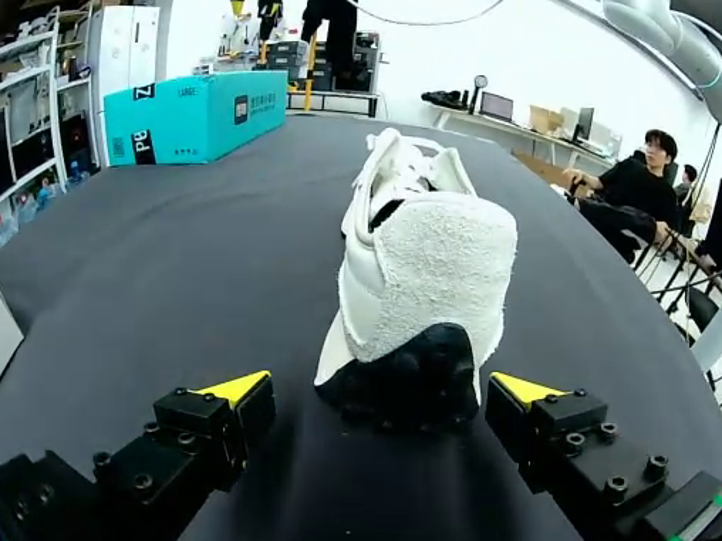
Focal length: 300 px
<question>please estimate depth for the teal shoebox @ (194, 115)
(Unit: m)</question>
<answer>Approximately 0.388 metres.</answer>
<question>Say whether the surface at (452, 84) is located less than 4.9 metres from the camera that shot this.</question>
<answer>yep</answer>
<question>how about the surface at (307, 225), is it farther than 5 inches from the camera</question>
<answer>yep</answer>
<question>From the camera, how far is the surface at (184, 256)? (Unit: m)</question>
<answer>About 0.238 metres.</answer>
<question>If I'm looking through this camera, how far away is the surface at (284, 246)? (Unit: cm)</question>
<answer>I'd say 26.5 centimetres.</answer>
